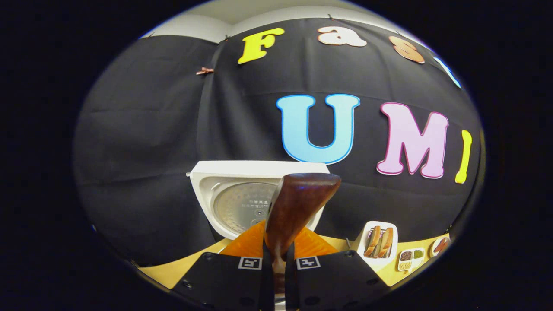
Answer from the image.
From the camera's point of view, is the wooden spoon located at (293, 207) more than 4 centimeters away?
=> Yes
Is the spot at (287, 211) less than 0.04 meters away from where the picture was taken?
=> No
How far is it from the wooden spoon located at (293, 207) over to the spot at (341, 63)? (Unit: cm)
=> About 65.9 centimeters
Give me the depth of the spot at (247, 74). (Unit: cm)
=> About 56.9 centimeters
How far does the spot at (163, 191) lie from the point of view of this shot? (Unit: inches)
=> About 25.4 inches
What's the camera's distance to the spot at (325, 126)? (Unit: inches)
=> About 20.1 inches
